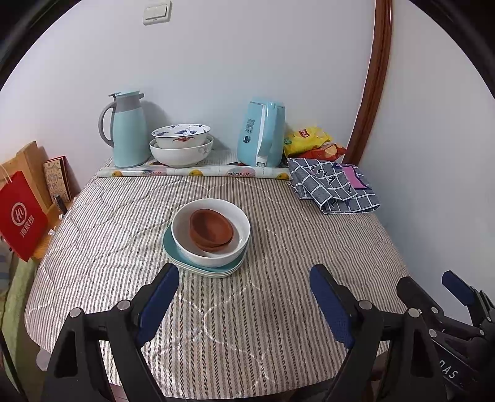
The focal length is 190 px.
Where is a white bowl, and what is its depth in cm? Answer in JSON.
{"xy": [212, 260], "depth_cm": 25.7}
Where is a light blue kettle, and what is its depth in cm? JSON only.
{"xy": [129, 141], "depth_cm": 46.8}
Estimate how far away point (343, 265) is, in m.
0.34
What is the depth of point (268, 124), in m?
0.44
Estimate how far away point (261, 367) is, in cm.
20.0
